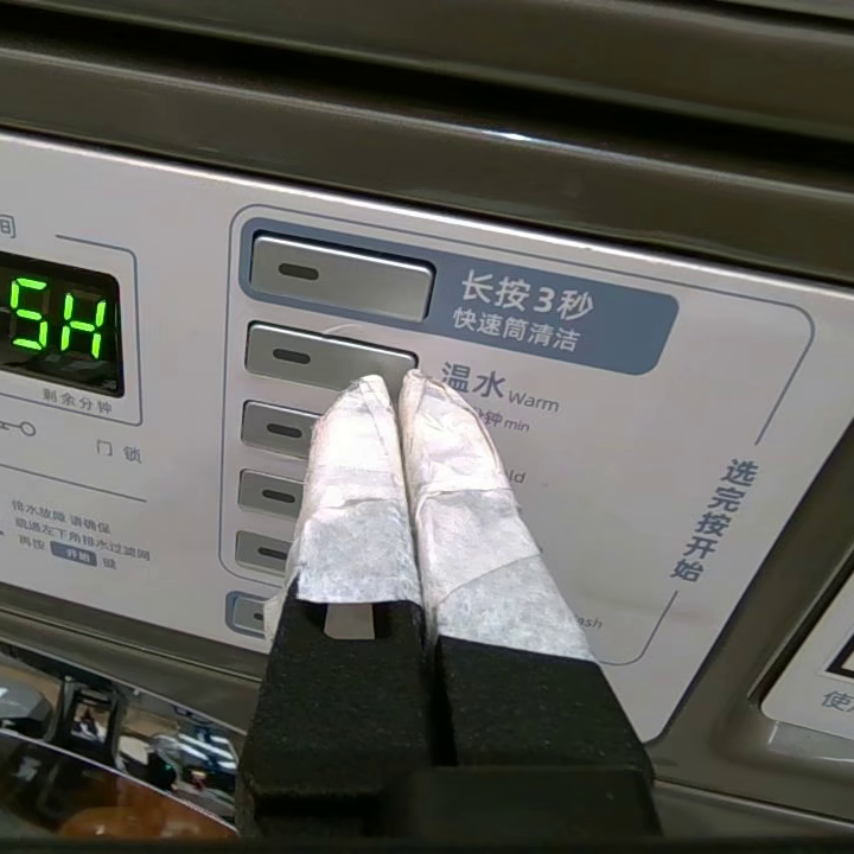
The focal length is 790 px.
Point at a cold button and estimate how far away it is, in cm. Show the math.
Position in the image: (322, 274)
Edges: (252, 262), (429, 294)
Apparent span = √((429 - 252)² + (294 - 262)²) = 180 px
Real span ≈ 2.8 cm
Distance = focal length · real span / apparent span = 790 · 2.8 / 180 = 12.3 cm
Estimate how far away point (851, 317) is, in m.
0.11
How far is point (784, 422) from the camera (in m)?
0.12
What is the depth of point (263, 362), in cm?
13.2
